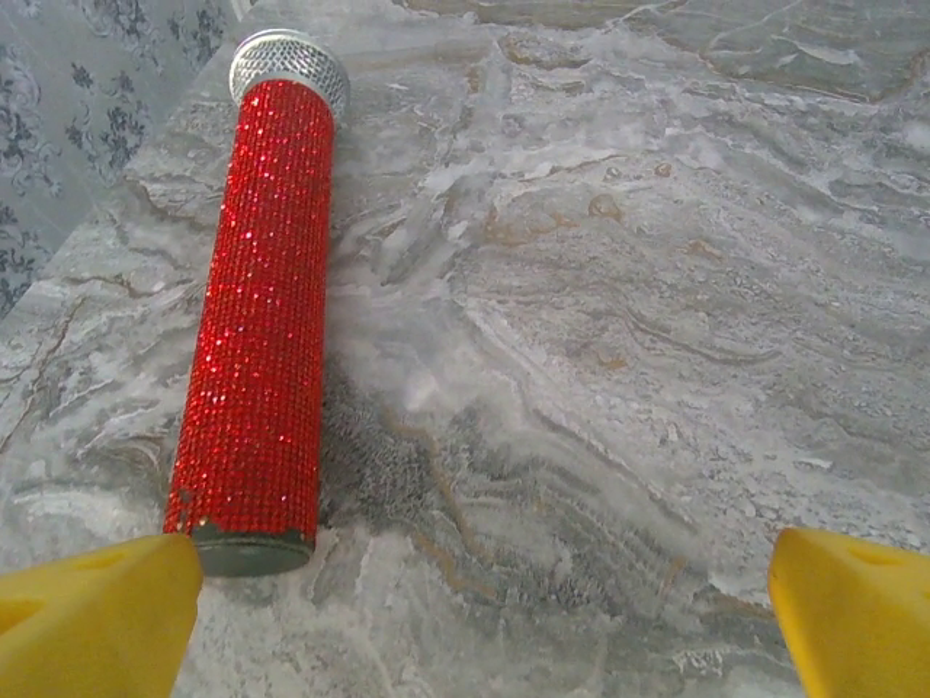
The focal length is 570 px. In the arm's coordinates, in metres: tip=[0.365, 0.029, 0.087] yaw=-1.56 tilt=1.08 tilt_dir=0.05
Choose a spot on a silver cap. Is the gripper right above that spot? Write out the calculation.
Silver cap: pixel (291, 57)
Going straight down, the gripper lands at: (499, 640)
Error right in the image: about -0.081 m
Error up in the image: about 0.212 m
Image right, in the arm's axes = (cos(yaw), sin(yaw)) = (cos(-1.56), sin(-1.56)) = (0.011, -1.000)
Image up, in the arm's axes = (-sin(yaw), cos(yaw)) = (1.000, 0.011)
Move = error right * image right + error up * image up = -0.081 * (0.011, -1.000) + 0.212 * (1.000, 0.011) = (0.211, 0.083) m
Goal = tip + move = (0.365, 0.029) + (0.211, 0.083) = (0.576, 0.112) m
Length of the move = sqrt(0.211^2 + 0.083^2) = 0.227 m
Lined up (within 0.02 m)? 0.227 >= 0.02, so no
